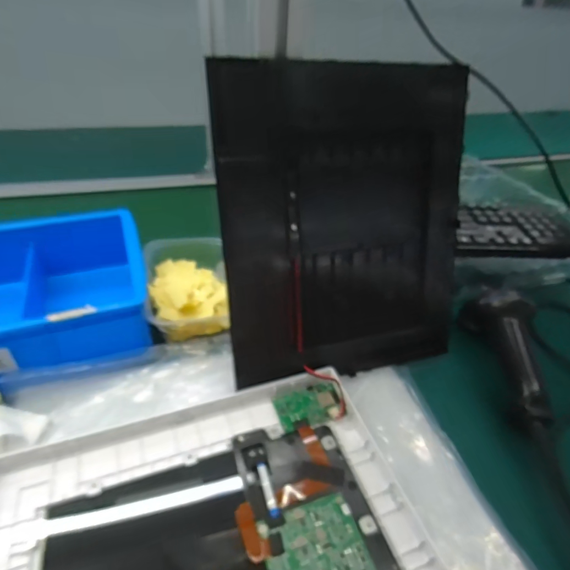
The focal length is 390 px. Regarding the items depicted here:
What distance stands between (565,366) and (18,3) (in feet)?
5.79

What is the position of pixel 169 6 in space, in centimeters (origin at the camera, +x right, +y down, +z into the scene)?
(-42.8, -102.9, 143.6)

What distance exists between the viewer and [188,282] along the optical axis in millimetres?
484

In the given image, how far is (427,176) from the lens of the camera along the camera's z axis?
37.5 centimetres

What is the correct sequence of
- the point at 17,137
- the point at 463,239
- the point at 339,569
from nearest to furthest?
the point at 339,569
the point at 463,239
the point at 17,137

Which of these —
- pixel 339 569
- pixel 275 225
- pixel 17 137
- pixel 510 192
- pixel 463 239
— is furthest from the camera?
pixel 17 137

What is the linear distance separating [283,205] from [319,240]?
1.90 inches

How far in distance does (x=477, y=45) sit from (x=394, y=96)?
1.09 metres

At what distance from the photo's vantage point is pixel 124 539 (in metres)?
0.74

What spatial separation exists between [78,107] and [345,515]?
5.447ft

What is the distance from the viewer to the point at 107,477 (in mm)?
312

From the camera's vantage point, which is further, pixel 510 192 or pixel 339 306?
pixel 510 192

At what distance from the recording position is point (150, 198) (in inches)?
42.12

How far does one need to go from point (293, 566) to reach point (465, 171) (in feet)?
2.71

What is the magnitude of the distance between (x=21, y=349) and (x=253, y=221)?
246mm

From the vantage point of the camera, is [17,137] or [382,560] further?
[17,137]

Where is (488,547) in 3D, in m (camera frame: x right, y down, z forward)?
(0.150, 0.194, 0.287)

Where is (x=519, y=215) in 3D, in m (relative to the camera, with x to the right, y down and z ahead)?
(0.335, -0.099, 0.555)

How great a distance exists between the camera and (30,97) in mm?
1371

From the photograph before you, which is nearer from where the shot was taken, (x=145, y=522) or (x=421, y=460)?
(x=421, y=460)

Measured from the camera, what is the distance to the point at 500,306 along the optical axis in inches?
16.93

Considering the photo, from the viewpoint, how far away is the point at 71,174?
1007 mm

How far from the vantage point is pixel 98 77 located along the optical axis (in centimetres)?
145.9
